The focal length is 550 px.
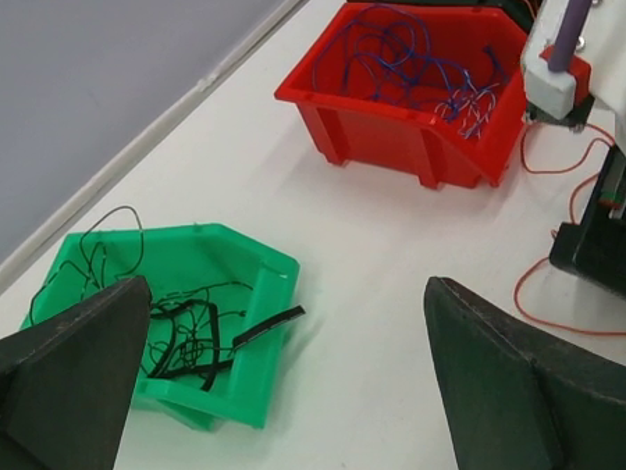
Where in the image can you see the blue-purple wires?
(415, 59)

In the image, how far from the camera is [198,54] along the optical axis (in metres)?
0.626

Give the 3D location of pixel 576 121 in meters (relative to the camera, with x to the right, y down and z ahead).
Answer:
(0.106, -0.046, 0.219)

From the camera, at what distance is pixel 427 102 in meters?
0.472

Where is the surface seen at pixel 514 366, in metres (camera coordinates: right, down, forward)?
(0.033, 0.022, 0.090)

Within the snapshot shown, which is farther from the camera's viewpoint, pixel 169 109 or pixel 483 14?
pixel 169 109

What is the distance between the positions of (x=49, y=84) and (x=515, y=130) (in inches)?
16.95

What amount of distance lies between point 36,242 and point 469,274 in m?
0.446

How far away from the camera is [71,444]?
103 millimetres

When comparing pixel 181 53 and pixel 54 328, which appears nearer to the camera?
pixel 54 328

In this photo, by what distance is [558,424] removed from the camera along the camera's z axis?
7.5 centimetres

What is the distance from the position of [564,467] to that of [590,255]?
0.190 metres

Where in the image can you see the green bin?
(235, 250)

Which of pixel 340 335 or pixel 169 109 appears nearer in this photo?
pixel 340 335

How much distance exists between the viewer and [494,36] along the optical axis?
410 mm

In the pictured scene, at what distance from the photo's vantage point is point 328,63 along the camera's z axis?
458 millimetres

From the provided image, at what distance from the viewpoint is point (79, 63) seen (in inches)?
21.07

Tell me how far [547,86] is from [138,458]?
1.135 feet

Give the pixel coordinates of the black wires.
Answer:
[185, 331]

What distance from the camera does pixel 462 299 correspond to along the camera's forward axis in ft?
0.401
